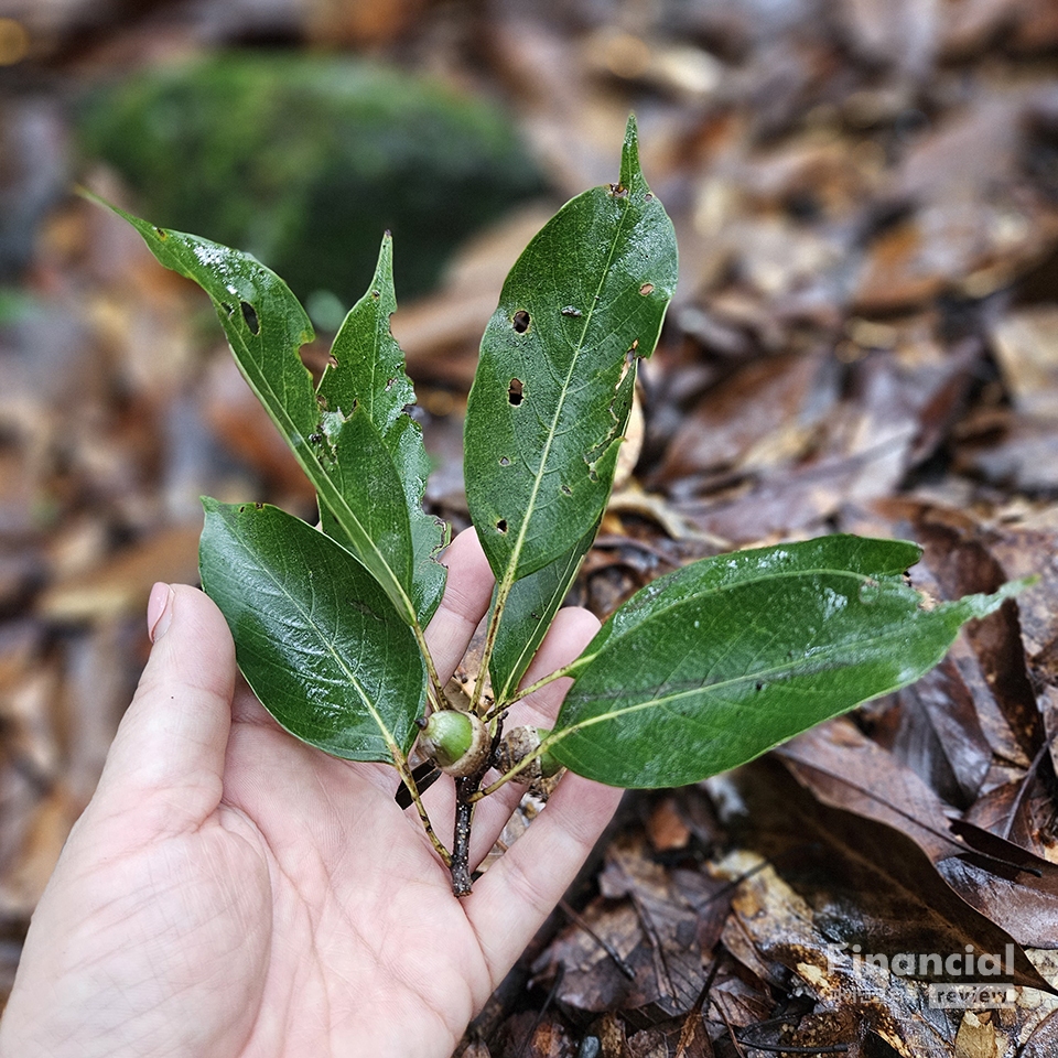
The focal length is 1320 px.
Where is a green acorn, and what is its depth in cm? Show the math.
Position in the image: (455, 741)
Edge pixels: (420, 719), (486, 760)
Span in the image = sqrt((486 - 420)^2 + (760 - 719)^2) = 78 px
Physical span ≈ 1.9 cm
Distance from the camera = focal length * physical span / span in the image = 1320 * 1.9 / 78 = 32.2 cm
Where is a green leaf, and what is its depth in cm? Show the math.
Position in the image: (564, 371)
Edge pixels: (498, 580), (634, 123)
Span in the image = sqrt((634 - 498)^2 + (580 - 123)^2) = 477 px
Physical span ≈ 11.6 cm
Distance from the camera = focal length * physical span / span in the image = 1320 * 11.6 / 477 = 32.1 cm
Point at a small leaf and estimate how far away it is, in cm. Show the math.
Position in the image: (749, 656)
Edge pixels: (554, 732), (1017, 586)
Span in the image = sqrt((1017 - 554)^2 + (732 - 586)^2) = 485 px
Physical span ≈ 10.8 cm
Distance from the camera = focal length * physical span / span in the image = 1320 * 10.8 / 485 = 29.4 cm
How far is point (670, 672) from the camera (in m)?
0.300
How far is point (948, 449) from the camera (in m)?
0.473
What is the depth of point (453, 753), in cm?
31.6
